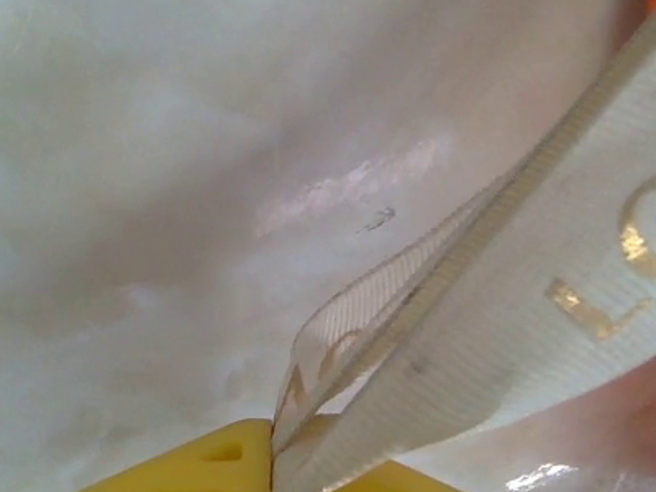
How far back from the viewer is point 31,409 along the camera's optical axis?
11.3 cm

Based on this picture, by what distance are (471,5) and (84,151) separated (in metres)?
0.07

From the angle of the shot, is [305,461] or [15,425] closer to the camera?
[305,461]

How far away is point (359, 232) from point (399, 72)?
29 millimetres

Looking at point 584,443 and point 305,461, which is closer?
point 305,461

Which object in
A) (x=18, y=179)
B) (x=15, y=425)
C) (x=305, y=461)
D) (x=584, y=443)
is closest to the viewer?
(x=305, y=461)

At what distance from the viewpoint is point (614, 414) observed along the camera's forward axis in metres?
0.17

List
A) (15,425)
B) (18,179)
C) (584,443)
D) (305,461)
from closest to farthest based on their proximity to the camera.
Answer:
(305,461) < (18,179) < (15,425) < (584,443)

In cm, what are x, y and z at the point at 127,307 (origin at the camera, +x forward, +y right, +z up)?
(11.0, -3.5, -1.1)

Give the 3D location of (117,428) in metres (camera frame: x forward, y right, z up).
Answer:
(0.121, -0.040, -0.035)

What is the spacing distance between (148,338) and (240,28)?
0.06 meters

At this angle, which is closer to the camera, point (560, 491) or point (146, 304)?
point (146, 304)

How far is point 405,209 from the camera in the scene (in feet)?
0.39

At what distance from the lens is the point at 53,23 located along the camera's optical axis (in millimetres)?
84

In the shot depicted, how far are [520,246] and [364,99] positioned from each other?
5.6 centimetres

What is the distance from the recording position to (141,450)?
0.413 ft

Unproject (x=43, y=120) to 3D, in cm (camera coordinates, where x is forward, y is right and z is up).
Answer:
(9.0, -4.1, 1.8)

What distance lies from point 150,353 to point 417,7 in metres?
0.07

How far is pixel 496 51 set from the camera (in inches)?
4.27

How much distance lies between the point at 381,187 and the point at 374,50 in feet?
0.08

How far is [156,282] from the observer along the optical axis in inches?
4.29

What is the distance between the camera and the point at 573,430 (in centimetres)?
16.6

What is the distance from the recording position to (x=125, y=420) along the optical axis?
12.1 centimetres
